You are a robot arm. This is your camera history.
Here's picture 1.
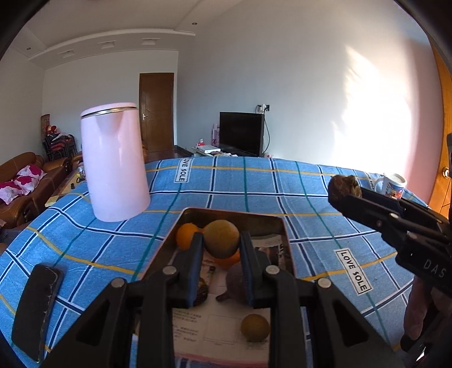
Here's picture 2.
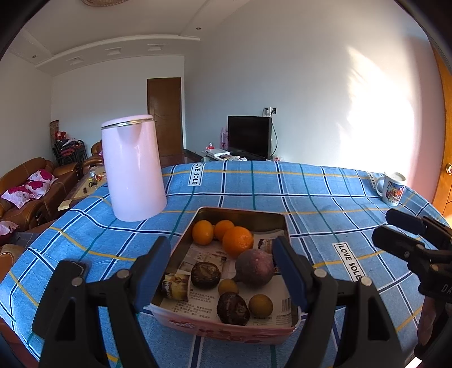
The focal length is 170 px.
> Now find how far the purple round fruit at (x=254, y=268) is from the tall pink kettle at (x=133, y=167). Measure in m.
0.278 meters
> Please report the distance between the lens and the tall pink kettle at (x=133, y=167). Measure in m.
0.304 meters
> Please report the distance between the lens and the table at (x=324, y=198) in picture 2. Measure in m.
0.413 meters
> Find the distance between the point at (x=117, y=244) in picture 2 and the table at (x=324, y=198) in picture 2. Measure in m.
0.501 meters
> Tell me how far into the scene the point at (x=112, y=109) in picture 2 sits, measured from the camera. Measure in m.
3.062 meters
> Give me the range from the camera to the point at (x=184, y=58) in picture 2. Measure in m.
3.395 meters
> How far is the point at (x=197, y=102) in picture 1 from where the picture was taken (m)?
2.909 meters
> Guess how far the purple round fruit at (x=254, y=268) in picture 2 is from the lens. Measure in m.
0.179 meters
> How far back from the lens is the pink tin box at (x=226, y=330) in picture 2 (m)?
0.118 meters
